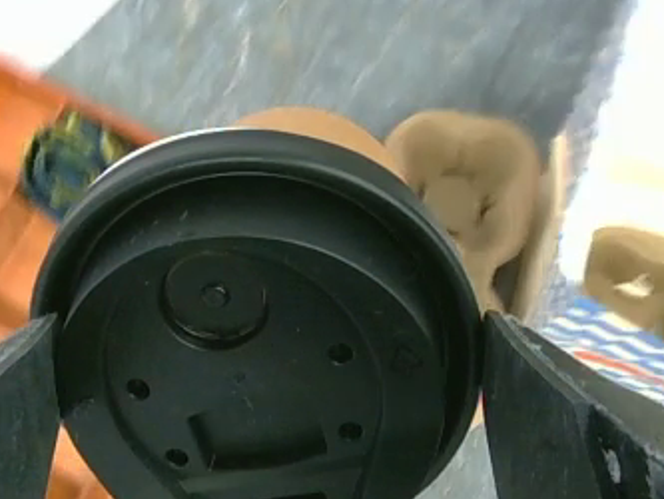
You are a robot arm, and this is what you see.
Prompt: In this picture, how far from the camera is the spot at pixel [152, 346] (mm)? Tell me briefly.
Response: The spot at pixel [152, 346] sits 137 millimeters from the camera.

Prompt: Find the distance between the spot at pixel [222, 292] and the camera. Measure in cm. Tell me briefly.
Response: Measured from the camera, the spot at pixel [222, 292] is 13.3 centimeters away.

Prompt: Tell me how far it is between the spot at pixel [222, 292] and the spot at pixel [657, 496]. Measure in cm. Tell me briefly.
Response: Straight-line distance, the spot at pixel [222, 292] to the spot at pixel [657, 496]: 7.6 centimeters.

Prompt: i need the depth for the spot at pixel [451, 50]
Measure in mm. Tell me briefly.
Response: The spot at pixel [451, 50] appears at a camera distance of 605 millimeters.

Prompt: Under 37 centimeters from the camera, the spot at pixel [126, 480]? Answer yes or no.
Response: yes

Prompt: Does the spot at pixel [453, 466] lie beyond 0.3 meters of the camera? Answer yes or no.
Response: yes

